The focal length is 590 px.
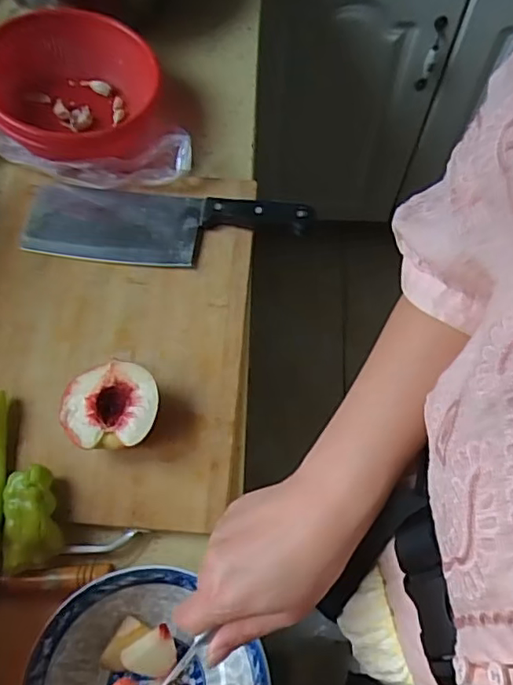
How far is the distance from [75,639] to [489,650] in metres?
0.330

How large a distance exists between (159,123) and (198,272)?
0.145 m

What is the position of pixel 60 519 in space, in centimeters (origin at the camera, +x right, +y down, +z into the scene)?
(-16.1, 14.5, 47.4)

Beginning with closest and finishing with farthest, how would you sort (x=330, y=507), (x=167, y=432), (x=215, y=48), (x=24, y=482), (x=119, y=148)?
(x=330, y=507), (x=24, y=482), (x=167, y=432), (x=119, y=148), (x=215, y=48)

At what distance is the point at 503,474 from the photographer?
0.630 ft

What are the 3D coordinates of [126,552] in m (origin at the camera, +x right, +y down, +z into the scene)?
(-0.108, 0.174, 0.479)

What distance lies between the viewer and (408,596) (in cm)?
31.6

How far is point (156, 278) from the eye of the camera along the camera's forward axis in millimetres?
556

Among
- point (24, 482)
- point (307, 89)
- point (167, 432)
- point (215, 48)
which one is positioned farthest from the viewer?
point (307, 89)

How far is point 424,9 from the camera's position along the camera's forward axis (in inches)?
34.35

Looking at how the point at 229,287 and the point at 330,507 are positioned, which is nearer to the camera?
the point at 330,507

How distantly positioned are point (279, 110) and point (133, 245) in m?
0.673

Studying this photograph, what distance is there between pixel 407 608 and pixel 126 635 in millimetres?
223

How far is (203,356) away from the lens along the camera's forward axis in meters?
0.536

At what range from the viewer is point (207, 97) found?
2.100ft

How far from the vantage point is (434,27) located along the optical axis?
0.921 metres

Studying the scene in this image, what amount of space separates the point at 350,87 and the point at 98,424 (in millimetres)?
883

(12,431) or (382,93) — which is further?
(382,93)

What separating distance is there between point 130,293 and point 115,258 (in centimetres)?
3.5

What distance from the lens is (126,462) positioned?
0.492 m

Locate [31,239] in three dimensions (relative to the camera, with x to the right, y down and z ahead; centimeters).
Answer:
(-21.2, -9.6, 56.2)

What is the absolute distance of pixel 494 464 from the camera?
0.196m

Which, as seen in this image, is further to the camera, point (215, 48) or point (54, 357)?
point (215, 48)
